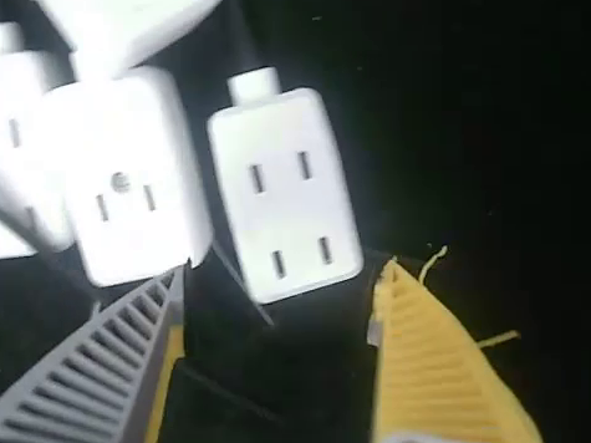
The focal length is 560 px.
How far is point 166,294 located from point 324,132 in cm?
5.4

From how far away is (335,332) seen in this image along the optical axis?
0.174 meters

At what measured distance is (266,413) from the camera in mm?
181

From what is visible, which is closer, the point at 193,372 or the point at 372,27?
the point at 372,27

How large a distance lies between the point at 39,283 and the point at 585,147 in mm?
160

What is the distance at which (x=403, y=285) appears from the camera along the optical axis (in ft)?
0.403

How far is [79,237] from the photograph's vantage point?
13.3 centimetres

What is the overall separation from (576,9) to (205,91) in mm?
99

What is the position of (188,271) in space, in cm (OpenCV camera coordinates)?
(-2.5, 1.2, 13.4)

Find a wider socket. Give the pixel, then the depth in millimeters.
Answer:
[120, 181], 129 millimeters

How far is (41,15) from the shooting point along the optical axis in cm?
13.9

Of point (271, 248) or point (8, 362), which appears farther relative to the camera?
point (8, 362)

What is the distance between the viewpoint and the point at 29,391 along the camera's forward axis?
84mm

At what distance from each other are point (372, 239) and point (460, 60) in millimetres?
54

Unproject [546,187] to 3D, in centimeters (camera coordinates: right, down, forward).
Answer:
(7.0, -1.0, 16.6)

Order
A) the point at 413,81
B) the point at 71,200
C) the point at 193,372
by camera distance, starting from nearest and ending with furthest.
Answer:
the point at 71,200 → the point at 413,81 → the point at 193,372

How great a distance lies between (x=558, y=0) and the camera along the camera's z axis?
0.151 metres

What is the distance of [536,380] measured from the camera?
18.3 centimetres
